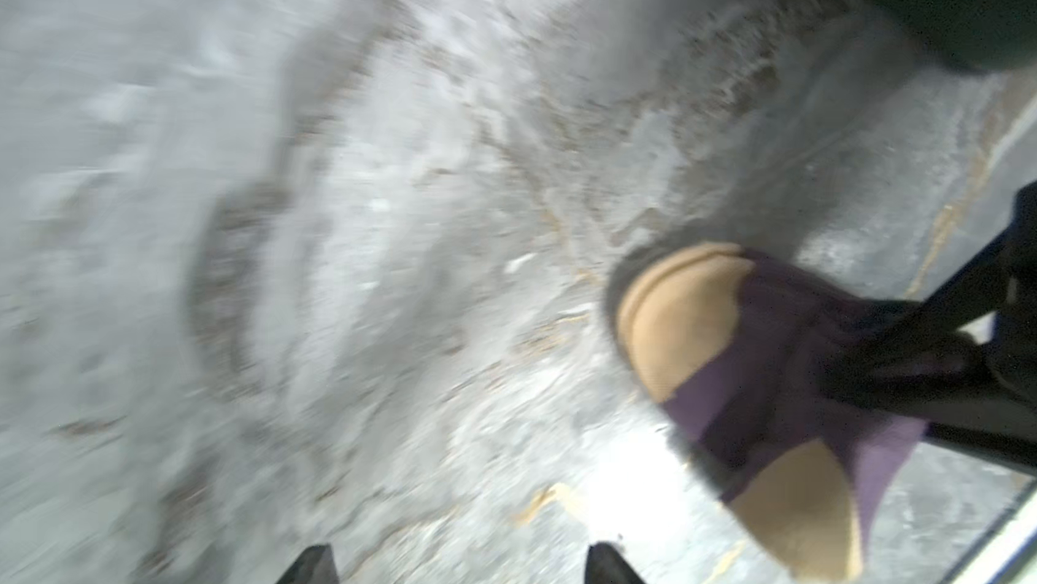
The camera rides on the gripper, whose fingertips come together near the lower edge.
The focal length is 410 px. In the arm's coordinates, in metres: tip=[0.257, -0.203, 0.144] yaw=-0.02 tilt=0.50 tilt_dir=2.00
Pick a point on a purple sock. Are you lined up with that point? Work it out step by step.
Purple sock: pixel (775, 373)
Spot straight below the gripper: (513, 437)
Error right in the image ≈ 0.118 m
Error up in the image ≈ 0.034 m
Image right, in the arm's axes = (cos(yaw), sin(yaw)) = (cos(-0.02), sin(-0.02)) = (1.000, -0.020)
Image up, in the arm's axes = (-sin(yaw), cos(yaw)) = (0.020, 1.000)
Move = error right * image right + error up * image up = 0.118 * (1.000, -0.020) + 0.034 * (0.020, 1.000) = (0.119, 0.032) m
Goal = tip + move = (0.257, -0.203) + (0.119, 0.032) = (0.376, -0.171) m
Distance to move = sqrt(0.119^2 + 0.032^2) = 0.123 m
Lined up (within 0.02 m)? 0.123 >= 0.02, so no
